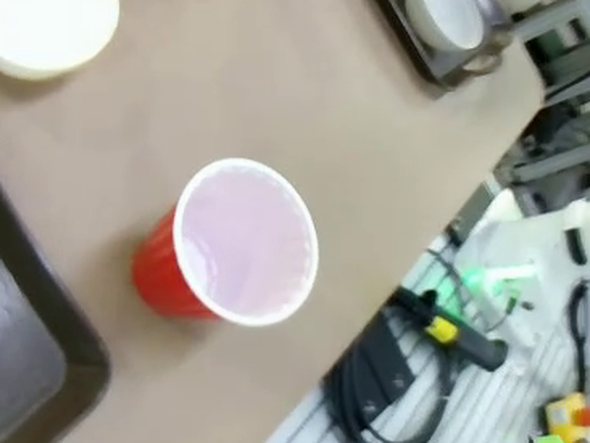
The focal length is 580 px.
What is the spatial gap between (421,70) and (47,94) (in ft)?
1.457

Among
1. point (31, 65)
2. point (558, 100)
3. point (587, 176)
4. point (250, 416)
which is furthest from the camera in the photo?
point (587, 176)

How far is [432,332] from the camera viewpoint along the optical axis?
75.0 cm

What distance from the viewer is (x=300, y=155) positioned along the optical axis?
0.521 metres

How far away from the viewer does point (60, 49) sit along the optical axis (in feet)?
1.127

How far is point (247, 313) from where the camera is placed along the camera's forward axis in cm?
35.5

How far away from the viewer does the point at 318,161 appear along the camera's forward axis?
1.745 feet

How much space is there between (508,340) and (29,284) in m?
0.725

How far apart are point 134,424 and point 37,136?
0.205 meters

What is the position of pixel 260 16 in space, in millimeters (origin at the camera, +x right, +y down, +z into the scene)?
(-35, -193, 531)

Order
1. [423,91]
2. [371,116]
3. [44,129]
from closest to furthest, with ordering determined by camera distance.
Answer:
[44,129]
[371,116]
[423,91]

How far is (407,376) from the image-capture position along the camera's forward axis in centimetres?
71.6

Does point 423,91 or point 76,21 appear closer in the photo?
point 76,21

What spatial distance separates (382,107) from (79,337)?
0.401 metres

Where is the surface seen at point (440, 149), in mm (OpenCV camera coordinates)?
(168, -85, 661)

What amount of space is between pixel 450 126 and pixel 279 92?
0.259m

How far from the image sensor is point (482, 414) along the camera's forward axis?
819mm

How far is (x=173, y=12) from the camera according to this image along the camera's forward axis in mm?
468

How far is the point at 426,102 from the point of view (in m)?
0.665

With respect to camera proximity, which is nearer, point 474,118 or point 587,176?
point 474,118

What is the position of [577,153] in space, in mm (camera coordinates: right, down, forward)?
(1204, -299, 2295)

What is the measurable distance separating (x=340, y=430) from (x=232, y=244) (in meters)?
0.348
